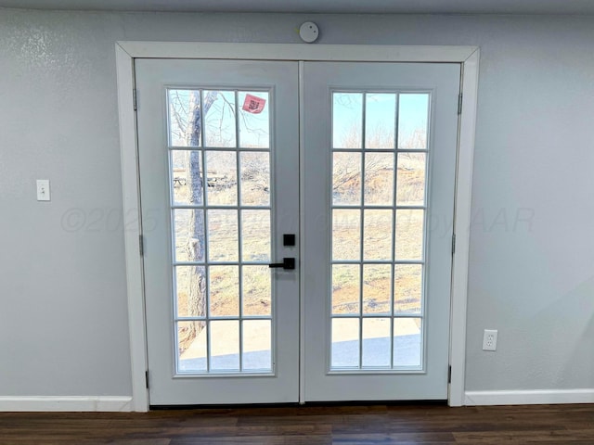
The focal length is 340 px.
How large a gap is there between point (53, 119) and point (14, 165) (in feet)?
1.11

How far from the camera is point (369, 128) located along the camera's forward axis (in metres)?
1.89

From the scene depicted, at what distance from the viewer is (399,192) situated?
194 cm

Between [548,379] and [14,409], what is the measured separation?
10.4 feet

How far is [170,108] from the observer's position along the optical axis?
6.13 ft

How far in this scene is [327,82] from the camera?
186 centimetres

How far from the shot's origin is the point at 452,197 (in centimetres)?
195

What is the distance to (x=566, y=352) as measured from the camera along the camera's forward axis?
206cm

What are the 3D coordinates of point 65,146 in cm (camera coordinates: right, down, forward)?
(-127, -42, 188)

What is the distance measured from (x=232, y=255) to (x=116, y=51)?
1242mm

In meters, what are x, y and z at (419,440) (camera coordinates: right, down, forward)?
(0.64, 1.14, 1.79)

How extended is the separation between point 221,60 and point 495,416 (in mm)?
2508

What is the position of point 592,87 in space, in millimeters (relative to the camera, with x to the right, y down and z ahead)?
(1626, -743, 1897)

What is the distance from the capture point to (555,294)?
203 cm

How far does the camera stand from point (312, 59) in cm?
183

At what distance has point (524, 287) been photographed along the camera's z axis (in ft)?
6.63

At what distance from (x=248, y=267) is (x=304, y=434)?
938 mm

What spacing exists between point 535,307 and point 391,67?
1.62m
